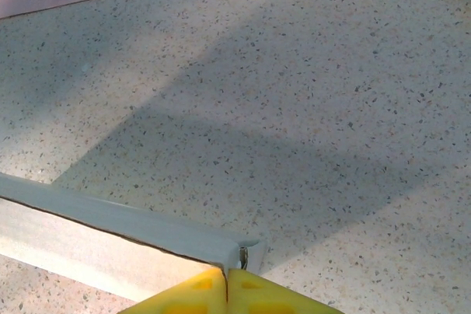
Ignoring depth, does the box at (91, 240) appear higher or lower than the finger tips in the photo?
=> higher
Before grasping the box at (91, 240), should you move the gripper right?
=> no
